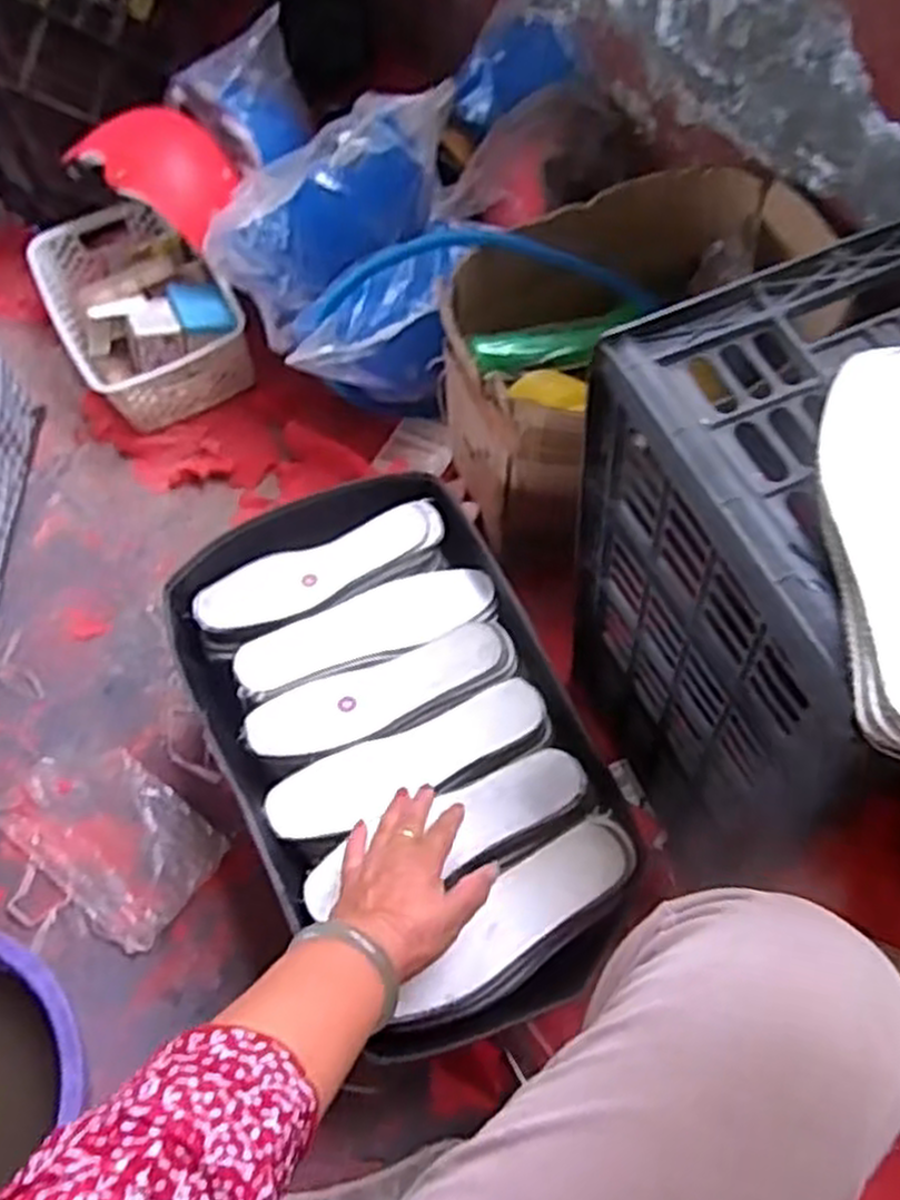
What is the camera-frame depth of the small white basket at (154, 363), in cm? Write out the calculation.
Edges: (94, 213), (196, 417)
Real size across the line of sight ≈ 28.1 cm
Size in pixels = √((196 − 94)² + (417 − 213)²) = 228 px
Focal length ≈ 890 px
Depth = focal length × real size ÷ size in pixels = 890 × 28.1 ÷ 228 = 109.7 cm
